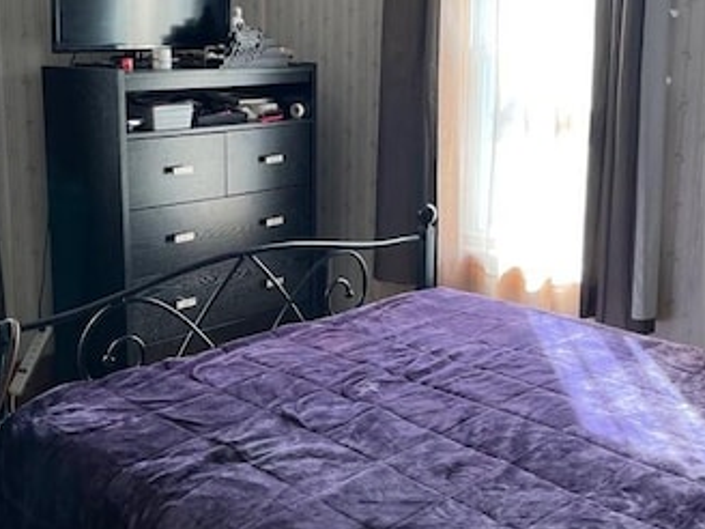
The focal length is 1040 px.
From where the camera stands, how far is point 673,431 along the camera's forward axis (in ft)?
7.08

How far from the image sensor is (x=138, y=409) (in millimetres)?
2221

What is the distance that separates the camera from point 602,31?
3.55 meters

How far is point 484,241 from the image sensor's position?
415 cm

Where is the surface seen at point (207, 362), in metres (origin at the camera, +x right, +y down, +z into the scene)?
(-0.35, 0.24, 2.53)

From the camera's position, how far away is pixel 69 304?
4145 mm

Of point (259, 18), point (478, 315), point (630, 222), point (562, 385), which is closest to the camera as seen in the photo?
point (562, 385)

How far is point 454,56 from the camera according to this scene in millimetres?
4092

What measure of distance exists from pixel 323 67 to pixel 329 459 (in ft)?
9.80

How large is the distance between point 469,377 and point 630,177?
1392 millimetres

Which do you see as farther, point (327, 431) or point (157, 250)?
point (157, 250)

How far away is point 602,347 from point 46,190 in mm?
2446

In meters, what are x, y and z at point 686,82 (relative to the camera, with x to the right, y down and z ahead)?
(1.12, -0.61, 3.52)

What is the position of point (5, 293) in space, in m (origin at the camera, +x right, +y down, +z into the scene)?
(-1.39, 0.12, 4.10)

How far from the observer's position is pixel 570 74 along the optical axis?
375 centimetres

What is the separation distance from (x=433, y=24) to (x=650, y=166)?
1061 millimetres

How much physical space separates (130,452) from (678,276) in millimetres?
2287

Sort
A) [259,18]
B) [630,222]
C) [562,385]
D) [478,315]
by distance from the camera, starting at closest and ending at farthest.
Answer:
[562,385], [478,315], [630,222], [259,18]

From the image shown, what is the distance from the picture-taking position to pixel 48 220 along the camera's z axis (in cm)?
418

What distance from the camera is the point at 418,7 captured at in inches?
161

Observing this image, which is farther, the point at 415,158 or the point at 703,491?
the point at 415,158

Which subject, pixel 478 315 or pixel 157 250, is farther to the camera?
pixel 157 250

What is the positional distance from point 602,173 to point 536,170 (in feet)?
1.15
